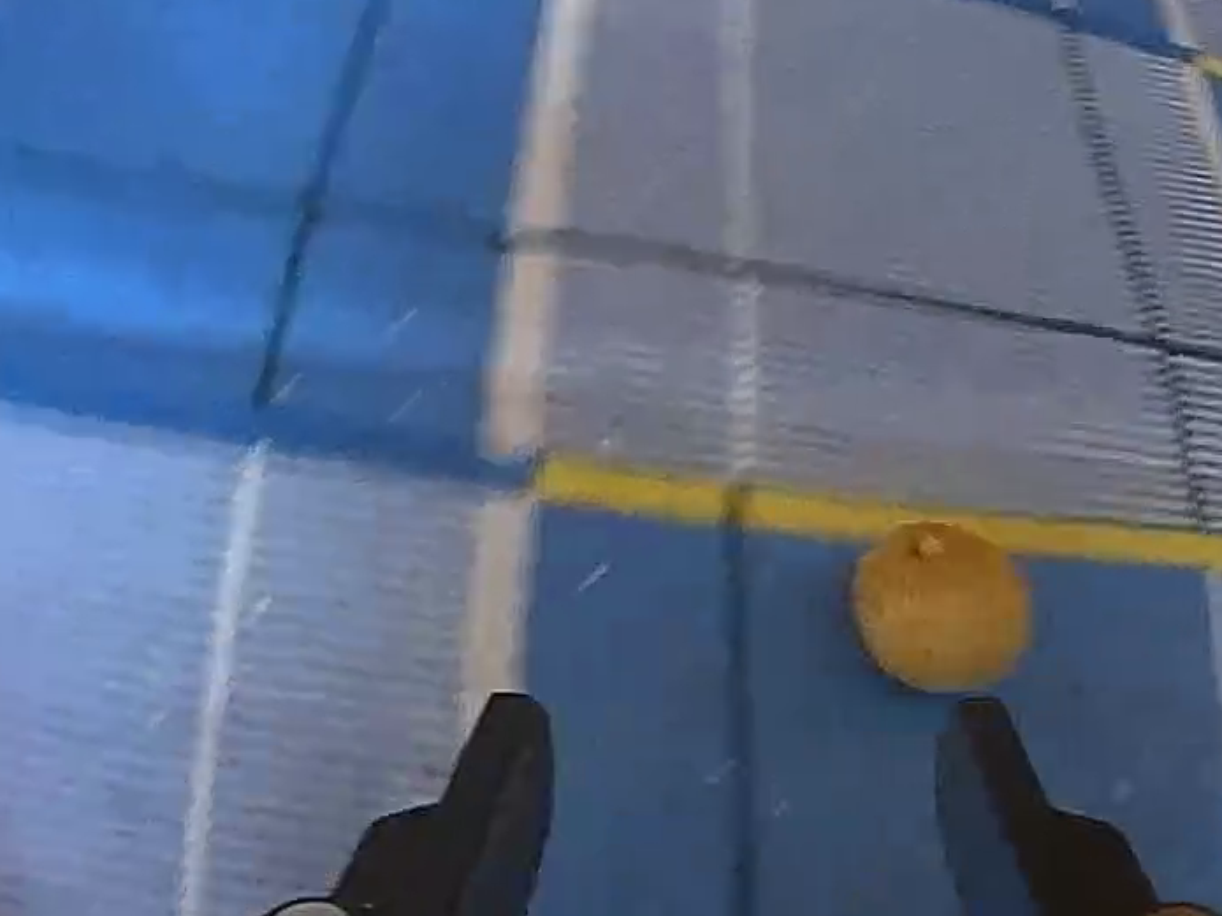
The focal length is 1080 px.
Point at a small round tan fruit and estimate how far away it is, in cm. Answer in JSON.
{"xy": [938, 596], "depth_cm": 16.1}
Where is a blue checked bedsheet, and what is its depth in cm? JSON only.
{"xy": [196, 296], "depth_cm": 16.6}
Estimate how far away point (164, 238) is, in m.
0.17
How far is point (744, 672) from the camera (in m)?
0.16
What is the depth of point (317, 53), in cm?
20.0
